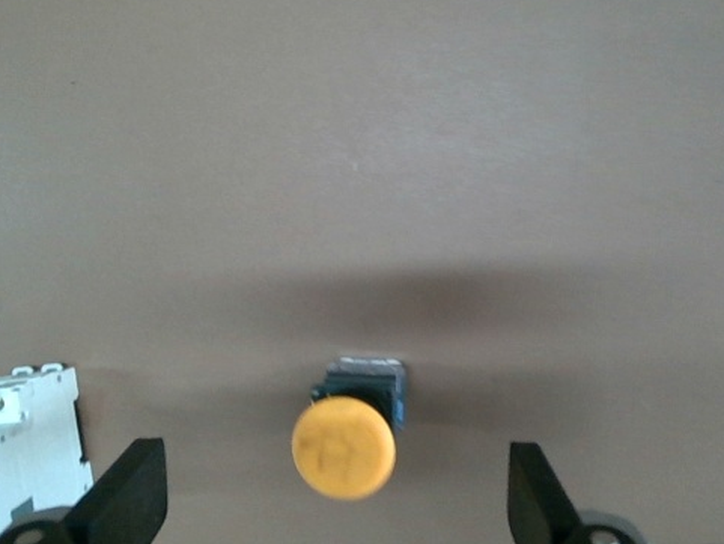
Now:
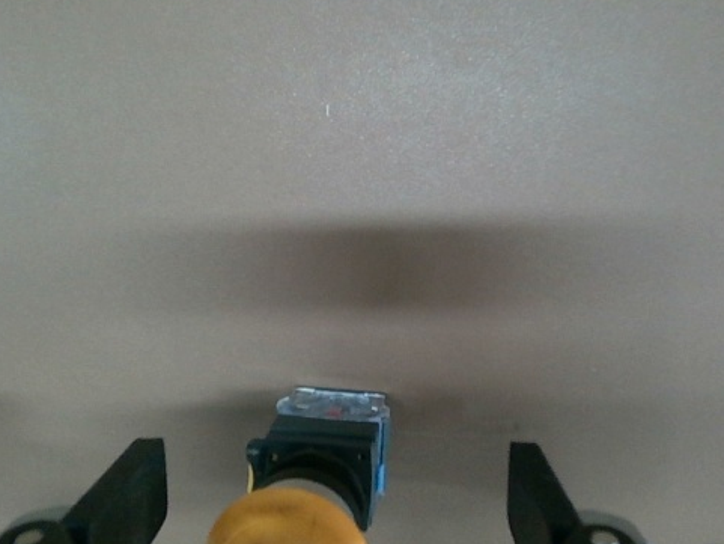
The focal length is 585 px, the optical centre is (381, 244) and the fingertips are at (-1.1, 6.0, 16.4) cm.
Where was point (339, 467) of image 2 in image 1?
[371, 397]
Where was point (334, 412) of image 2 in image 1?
[366, 370]
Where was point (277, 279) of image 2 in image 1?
[322, 308]
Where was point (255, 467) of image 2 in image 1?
[316, 402]
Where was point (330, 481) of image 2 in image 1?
[366, 400]
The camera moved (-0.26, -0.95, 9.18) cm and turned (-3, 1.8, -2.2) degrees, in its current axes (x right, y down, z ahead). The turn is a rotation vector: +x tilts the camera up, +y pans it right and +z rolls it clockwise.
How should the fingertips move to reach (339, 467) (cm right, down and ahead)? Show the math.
In image 1: (371, 397)
Lens distortion: small
Without the rotation = (371, 397) rotated by (3, -1.8, 2.2) degrees = (348, 364)
Disparity in y = 364 - 467 = -103 px
Pixels from centre = 364 - 244 = 120 px
Depth = (focal length * move down - pixels from centre * move ahead) / disparity = (585 * (-0.95) - 120 * 9.18) / (-103) = (-555.75 - 1101.6) / (-103) = -1657.35 / (-103) = 16.1 cm
Right of the camera = (x - centre x) * depth / focal length = (339 - 381) * 16.1 / 585 = -1.2 cm
Down from the camera = (y - centre y) * depth / focal length = (467 - 244) * 16.1 / 585 = 6.1 cm
Offset = (right, down, depth) - fingertips = (-1.2, 6.1, 16.1) - (-1.1, 6.0, 16.4) = (-0.1, 0.1, -0.3) cm
Between the fingers? yes
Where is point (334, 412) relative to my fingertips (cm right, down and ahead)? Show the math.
In image 1: (366, 370)
Lens distortion: small
Without the rotation = (366, 370) rotated by (3, -1.8, 2.2) degrees = (344, 337)
Disparity in y = 337 - 412 = -75 px
Pixels from centre = 337 - 244 = 93 px
Depth = (focal length * move down - pixels from centre * move ahead) / disparity = (585 * (-0.95) - 93 * 9.18) / (-75) = (-555.75 - 853.74) / (-75) = -1409.49 / (-75) = 18.8 cm
Right of the camera = (x - centre x) * depth / focal length = (334 - 381) * 18.8 / 585 = -1.5 cm
Down from the camera = (y - centre y) * depth / focal length = (412 - 244) * 18.8 / 585 = 5.4 cm
Offset = (right, down, depth) - fingertips = (-1.5, 5.4, 18.8) - (-1.1, 6.0, 16.4) = (-0.4, -0.6, 2.4) cm
Between the fingers? no
